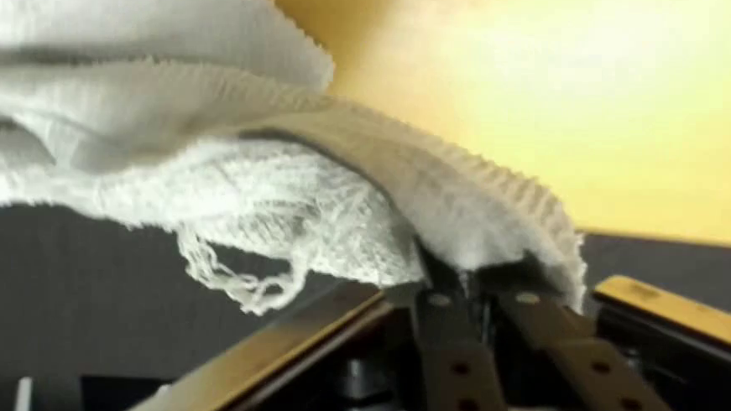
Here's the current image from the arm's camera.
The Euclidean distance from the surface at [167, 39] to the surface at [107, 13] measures 2 cm.
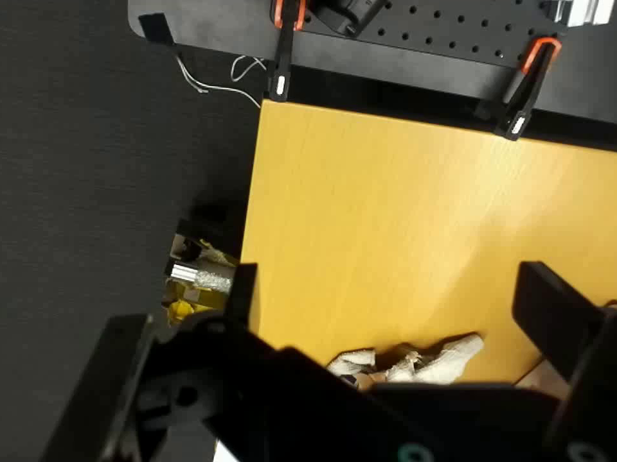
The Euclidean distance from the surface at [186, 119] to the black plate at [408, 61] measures 97 cm.
